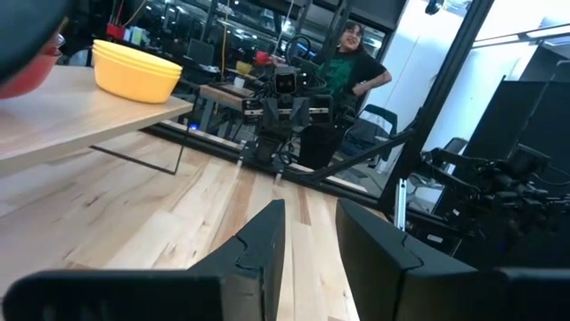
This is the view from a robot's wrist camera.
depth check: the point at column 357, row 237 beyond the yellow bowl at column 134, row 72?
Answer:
no
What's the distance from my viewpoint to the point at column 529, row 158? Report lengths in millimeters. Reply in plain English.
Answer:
The distance from the camera to the point at column 529, row 158 is 656 millimeters.
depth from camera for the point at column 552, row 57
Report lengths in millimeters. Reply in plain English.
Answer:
From the lens, the point at column 552, row 57 is about 3277 millimeters away.
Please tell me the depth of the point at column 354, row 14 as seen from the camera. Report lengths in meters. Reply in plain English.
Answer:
From where the picture was taken, the point at column 354, row 14 is about 4.230 meters away.
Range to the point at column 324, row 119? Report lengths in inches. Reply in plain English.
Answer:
Seen from the camera, the point at column 324, row 119 lies at a depth of 24.2 inches.
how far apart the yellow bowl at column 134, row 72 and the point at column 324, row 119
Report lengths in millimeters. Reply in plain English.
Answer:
distance from the yellow bowl at column 134, row 72 to the point at column 324, row 119 is roughly 366 millimeters
